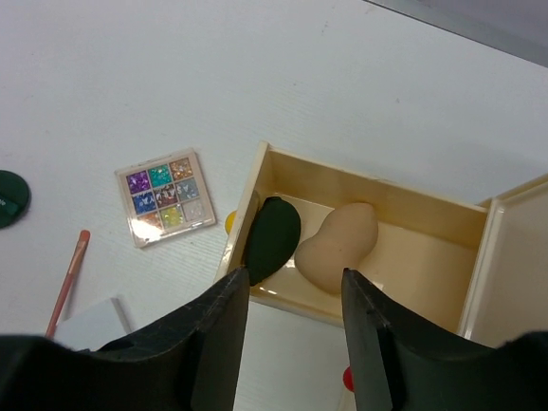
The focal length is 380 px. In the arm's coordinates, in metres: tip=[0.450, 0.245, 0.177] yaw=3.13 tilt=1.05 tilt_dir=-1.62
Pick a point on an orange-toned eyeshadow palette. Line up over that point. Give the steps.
Orange-toned eyeshadow palette: pixel (165, 195)
Going straight down, the gripper lands at: (287, 284)
Offset right in the picture ≈ -0.104 m
Offset up in the picture ≈ 0.080 m
Picture right, in the arm's axes = (cos(yaw), sin(yaw)) = (cos(3.13), sin(3.13)) = (-1.000, 0.012)
Picture up, in the arm's axes = (-sin(yaw), cos(yaw)) = (-0.012, -1.000)
Move = offset right × picture right + offset up × picture up = -0.104 × (-1.000, 0.012) + 0.080 × (-0.012, -1.000) = (0.103, -0.081) m
Goal = tip + move = (0.450, 0.245) + (0.103, -0.081) = (0.553, 0.164) m
Distance to move = √(0.103² + (-0.081)²) = 0.131 m
Lined up before moving (within 0.02 m)? 0.131 ≥ 0.02, so no
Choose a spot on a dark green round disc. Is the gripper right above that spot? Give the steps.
Dark green round disc: pixel (10, 190)
Going straight down, the gripper lands at: (287, 284)
Offset right in the picture ≈ -0.235 m
Offset up in the picture ≈ 0.082 m
Picture right, in the arm's axes = (cos(yaw), sin(yaw)) = (cos(3.13), sin(3.13)) = (-1.000, 0.012)
Picture up, in the arm's axes = (-sin(yaw), cos(yaw)) = (-0.012, -1.000)
Move = offset right × picture right + offset up × picture up = -0.235 × (-1.000, 0.012) + 0.082 × (-0.012, -1.000) = (0.234, -0.085) m
Goal = tip + move = (0.450, 0.245) + (0.234, -0.085) = (0.684, 0.160) m
Distance to move = √(0.234² + (-0.085)²) = 0.249 m
Lined up (within 0.02 m)? 0.249 ≥ 0.02, so no
